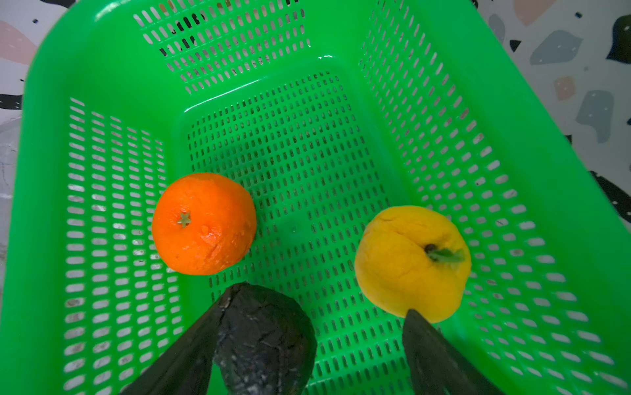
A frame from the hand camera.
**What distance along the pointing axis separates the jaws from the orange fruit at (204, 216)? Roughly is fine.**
about 0.07 metres

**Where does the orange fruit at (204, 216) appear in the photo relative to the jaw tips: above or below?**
above

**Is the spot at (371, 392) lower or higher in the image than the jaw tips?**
lower

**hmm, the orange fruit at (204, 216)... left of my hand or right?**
left

